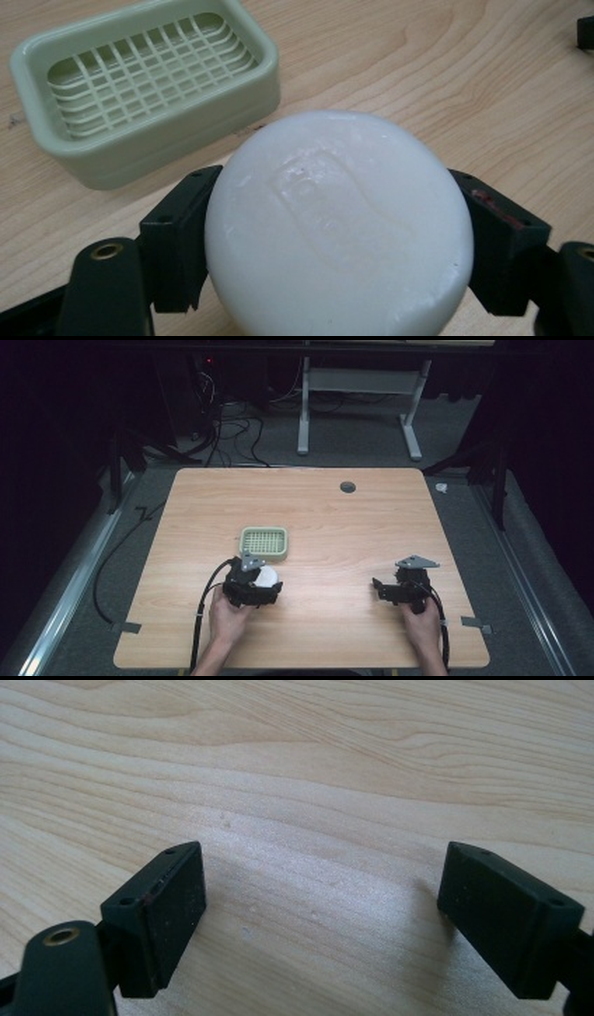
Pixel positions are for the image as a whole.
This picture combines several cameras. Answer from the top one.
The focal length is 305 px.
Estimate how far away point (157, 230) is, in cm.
6.6
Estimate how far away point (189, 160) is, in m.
0.17
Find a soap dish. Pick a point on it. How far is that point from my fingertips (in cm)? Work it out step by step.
Where the fingertips would meet: at (323, 188), depth: about 11.4 cm
Soap dish: at (143, 90), depth: about 16.6 cm
Ahead = object depth - fingertip depth = 16.6 - 11.4 = 5.2 cm
Right of the fingertips: about -9.4 cm
Down from the fingertips: about -5.0 cm
Distance = sqrt(ahead^2 + right^2 + down^2) = sqrt(5.2^2 + (-9.4)^2 + (-5.0)^2) = 11.8 cm
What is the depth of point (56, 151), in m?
0.13
